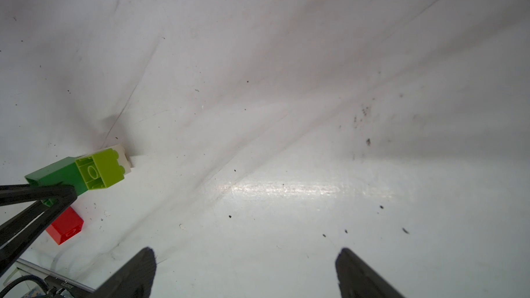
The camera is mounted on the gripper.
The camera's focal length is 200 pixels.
Along the camera's viewing axis, the lime green brick located at (100, 169) is 0.181 m out.
The left-right offset of the lime green brick located at (100, 169) with respect to the end effector is 0.135 m to the left.
